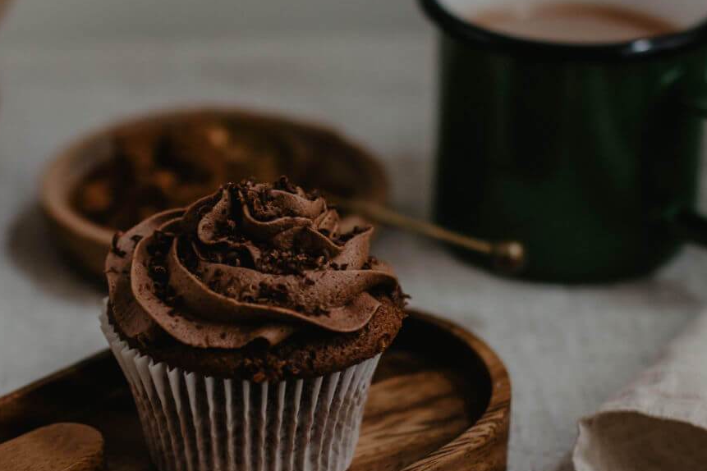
Give me the range from the camera to the chocolate frosting swirl at (245, 270).
~484 mm
Give me the range from the camera to the wooden bowl at (101, 148).
~674 mm
Give me the range from the camera to the chocolate cupcake at (249, 339).
~475 mm
Give me the range from the camera to the fluted cupcake wrapper at (245, 425).
~491 mm
